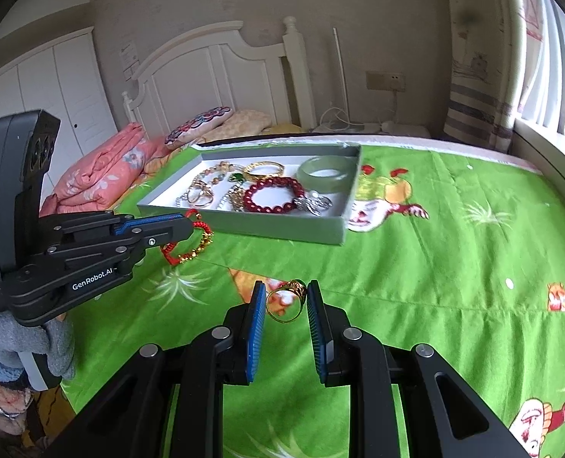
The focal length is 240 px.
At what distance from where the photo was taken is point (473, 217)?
194mm

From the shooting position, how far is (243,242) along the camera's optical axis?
23.8 cm

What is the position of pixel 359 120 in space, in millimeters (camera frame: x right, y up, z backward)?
(361, 513, -983)

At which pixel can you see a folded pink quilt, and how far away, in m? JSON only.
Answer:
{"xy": [103, 169], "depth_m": 0.868}

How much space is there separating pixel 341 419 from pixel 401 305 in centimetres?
9.0

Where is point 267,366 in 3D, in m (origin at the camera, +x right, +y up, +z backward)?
(-0.010, -0.090, -0.136)

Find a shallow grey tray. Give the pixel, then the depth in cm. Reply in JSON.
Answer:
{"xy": [246, 223], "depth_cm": 23.1}

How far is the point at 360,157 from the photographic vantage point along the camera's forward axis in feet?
0.887

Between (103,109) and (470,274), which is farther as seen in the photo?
(103,109)

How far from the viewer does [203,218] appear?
25.2cm

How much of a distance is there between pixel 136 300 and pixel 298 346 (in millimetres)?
169

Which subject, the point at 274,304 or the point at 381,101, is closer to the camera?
the point at 274,304

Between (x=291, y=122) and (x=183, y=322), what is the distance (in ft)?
3.719

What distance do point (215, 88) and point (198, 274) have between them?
1.279 metres

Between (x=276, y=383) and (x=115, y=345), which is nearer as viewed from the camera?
(x=276, y=383)

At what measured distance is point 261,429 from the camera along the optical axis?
0.102m

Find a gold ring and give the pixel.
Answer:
(288, 299)

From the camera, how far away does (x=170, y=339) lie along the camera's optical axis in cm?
16.2

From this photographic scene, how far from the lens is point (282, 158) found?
35.9cm

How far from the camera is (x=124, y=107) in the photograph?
4.876 ft
